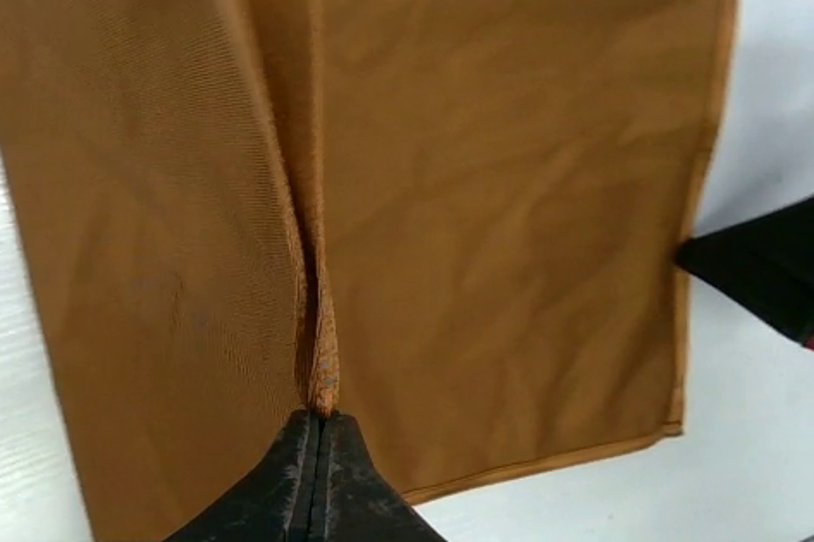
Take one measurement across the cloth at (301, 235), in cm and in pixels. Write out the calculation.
Real size ≈ 30.5 cm
Edges: (21, 235), (684, 235)
Size in pixels = 684 - 21 = 663 px
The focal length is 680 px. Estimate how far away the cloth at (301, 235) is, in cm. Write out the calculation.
Distance = focal length × real size / size in pixels = 680 × 30.5 / 663 = 31.3 cm
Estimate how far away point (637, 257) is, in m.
0.34
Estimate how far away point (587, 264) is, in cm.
32.9
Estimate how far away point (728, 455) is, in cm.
39.4
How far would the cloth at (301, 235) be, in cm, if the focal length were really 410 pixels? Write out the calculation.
Distance = focal length × real size / size in pixels = 410 × 30.5 / 663 = 18.9 cm
